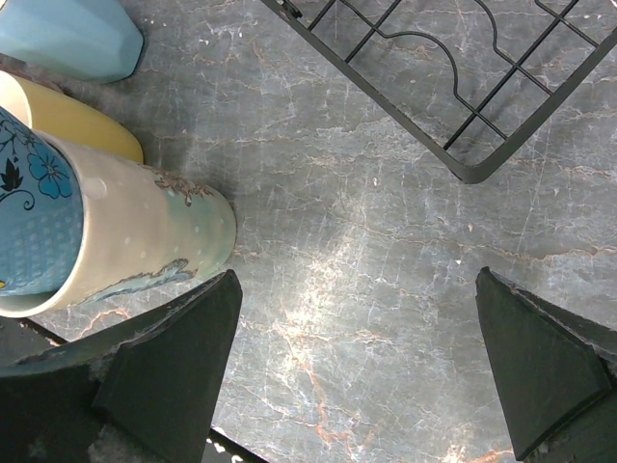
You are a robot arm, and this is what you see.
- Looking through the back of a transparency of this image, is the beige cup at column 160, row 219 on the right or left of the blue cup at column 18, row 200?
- Left
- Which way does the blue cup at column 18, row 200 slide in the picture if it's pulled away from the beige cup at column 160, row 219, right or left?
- Left
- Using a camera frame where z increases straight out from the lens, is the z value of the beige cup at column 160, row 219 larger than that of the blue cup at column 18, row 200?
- Yes
